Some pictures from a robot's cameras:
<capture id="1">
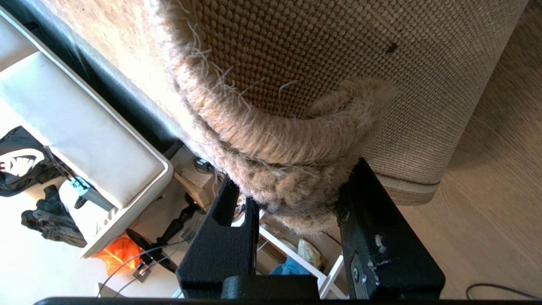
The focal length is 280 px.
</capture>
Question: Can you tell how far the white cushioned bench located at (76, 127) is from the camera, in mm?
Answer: Roughly 1043 millimeters.

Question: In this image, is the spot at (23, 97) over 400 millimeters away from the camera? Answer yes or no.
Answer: Yes.

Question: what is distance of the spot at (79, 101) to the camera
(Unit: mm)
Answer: Roughly 1071 millimeters.

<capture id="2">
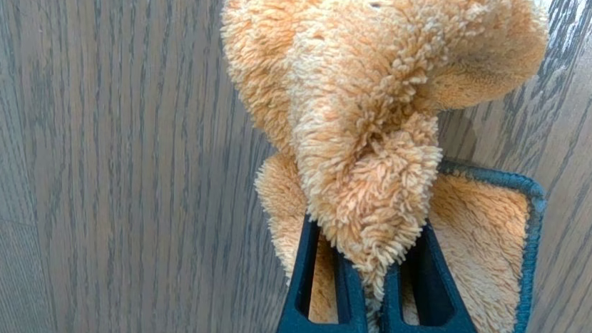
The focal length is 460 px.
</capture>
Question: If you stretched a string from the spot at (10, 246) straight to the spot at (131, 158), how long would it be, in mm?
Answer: Roughly 113 millimeters.

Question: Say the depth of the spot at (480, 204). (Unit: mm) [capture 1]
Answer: Roughly 390 millimeters.

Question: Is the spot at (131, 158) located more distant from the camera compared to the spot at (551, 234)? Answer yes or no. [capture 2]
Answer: Yes.

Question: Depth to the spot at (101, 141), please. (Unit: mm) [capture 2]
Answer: Roughly 243 millimeters.

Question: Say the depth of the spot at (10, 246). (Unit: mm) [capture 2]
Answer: Roughly 286 millimeters.

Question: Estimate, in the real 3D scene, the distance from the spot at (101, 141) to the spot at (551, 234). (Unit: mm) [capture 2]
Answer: Roughly 223 millimeters.

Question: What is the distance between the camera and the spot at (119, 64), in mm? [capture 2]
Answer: Roughly 225 millimeters.

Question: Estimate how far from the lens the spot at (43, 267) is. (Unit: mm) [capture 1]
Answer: Roughly 1286 millimeters.

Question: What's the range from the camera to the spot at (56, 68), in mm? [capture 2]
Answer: Roughly 235 millimeters.

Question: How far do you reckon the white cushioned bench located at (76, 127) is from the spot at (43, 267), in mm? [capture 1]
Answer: Roughly 763 millimeters.

